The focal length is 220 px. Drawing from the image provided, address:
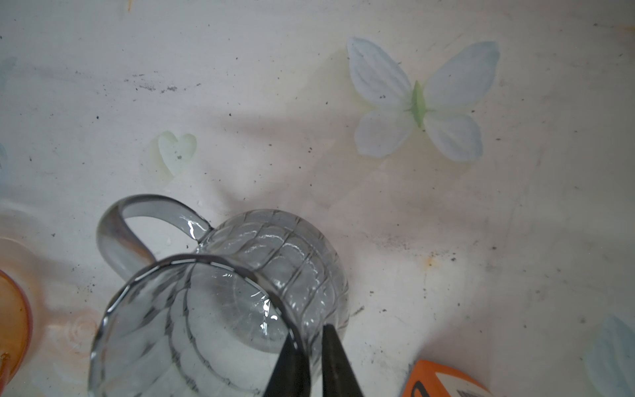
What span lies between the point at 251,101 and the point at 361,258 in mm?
141

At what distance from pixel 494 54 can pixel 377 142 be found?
0.324 ft

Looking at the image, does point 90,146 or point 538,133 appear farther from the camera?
point 90,146

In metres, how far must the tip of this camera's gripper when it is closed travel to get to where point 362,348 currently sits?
0.086

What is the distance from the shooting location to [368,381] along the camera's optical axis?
15.7 centimetres

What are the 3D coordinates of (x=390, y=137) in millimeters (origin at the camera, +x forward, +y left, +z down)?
(162, -58, -49)

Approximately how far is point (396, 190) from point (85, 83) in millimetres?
272

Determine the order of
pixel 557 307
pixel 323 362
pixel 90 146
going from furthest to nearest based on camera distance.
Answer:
pixel 90 146 > pixel 557 307 > pixel 323 362

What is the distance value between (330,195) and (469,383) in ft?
0.472

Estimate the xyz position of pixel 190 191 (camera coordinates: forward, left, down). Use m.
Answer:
(0.177, 0.096, -0.014)

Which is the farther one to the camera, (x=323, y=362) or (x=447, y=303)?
(x=447, y=303)

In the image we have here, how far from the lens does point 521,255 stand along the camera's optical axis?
0.150 metres

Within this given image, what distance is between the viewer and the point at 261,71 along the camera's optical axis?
175 millimetres

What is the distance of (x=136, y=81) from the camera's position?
18.6 centimetres

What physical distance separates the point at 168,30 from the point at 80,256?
0.191 m

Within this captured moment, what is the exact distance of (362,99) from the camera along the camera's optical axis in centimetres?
16.5

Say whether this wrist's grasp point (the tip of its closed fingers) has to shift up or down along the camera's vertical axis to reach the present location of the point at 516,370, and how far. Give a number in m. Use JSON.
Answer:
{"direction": "down", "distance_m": 0.050}

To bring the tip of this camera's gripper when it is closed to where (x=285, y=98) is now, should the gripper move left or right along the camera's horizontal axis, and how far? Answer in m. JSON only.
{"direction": "left", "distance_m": 0.019}

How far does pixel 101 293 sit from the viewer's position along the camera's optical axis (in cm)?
18.2

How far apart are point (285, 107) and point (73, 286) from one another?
224 mm

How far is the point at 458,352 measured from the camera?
0.498ft

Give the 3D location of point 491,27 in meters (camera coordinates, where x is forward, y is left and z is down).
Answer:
(0.158, -0.128, -0.121)

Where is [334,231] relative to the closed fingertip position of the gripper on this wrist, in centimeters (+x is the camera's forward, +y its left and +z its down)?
(7.0, -1.8, -3.5)

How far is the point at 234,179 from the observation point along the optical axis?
174 mm

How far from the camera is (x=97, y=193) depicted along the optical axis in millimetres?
186

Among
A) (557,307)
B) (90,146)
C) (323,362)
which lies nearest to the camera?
(323,362)

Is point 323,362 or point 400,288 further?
point 400,288
